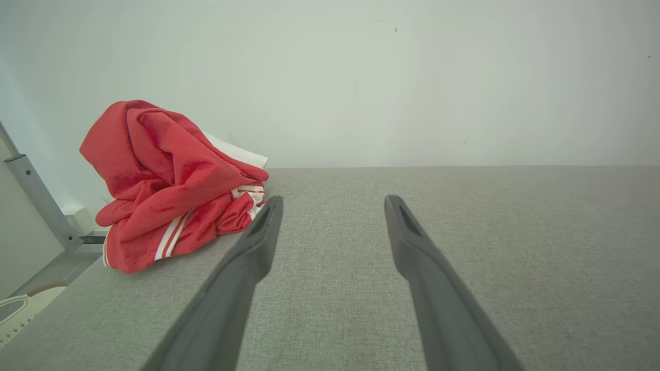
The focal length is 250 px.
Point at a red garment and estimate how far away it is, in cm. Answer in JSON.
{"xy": [186, 191], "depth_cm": 25.2}
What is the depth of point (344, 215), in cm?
32.4
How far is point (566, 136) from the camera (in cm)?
57.0
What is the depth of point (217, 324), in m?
0.060
